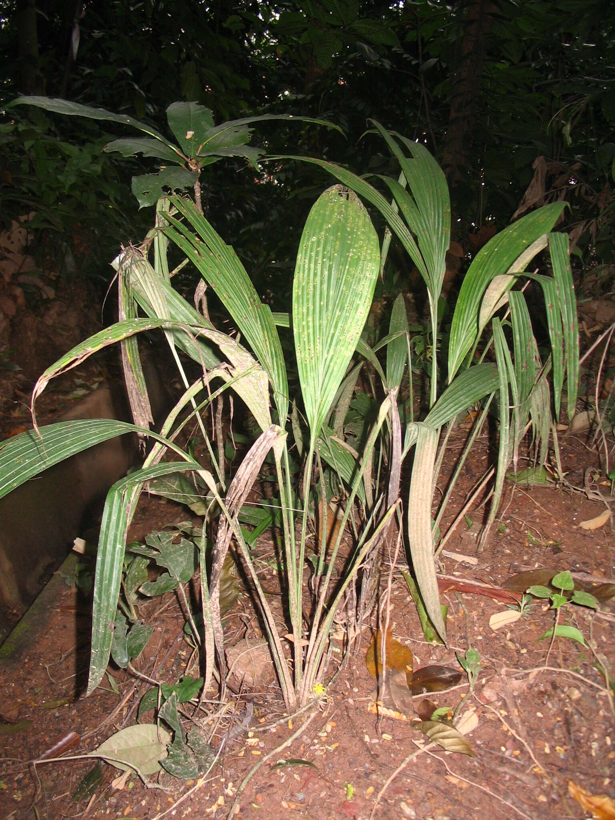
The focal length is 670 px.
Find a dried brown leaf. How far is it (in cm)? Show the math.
Pixel: (445, 736)
Endpoints: (416, 722), (475, 754)
Size in pixels = √((475 − 416)² + (754 − 722)²) = 67 px
True size ≈ 10.2 cm
Depth = focal length × true size / size in pixels = 670 × 10.2 / 67 = 102.0 cm
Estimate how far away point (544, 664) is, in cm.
108.1
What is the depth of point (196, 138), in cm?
93.5
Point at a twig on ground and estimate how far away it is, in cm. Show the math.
Pixel: (518, 739)
Endpoints: (475, 695), (554, 786)
Size in pixels = √((554 − 475)² + (786 − 695)²) = 121 px
True size ≈ 17.7 cm
Depth = focal length × true size / size in pixels = 670 × 17.7 / 121 = 98.0 cm
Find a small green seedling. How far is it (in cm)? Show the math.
Pixel: (561, 601)
Endpoints: (556, 575), (583, 645)
Size in pixels = √((583 − 556)² + (645 − 575)²) = 75 px
True size ≈ 12.8 cm
Depth = focal length × true size / size in pixels = 670 × 12.8 / 75 = 114.3 cm
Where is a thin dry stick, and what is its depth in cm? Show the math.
Pixel: (385, 622)
Endpoints: (377, 728), (398, 521)
Size in pixels = √((398 − 377)² + (728 − 521)²) = 208 px
True size ≈ 32.1 cm
Depth = focal length × true size / size in pixels = 670 × 32.1 / 208 = 103.4 cm
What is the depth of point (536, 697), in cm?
103.7
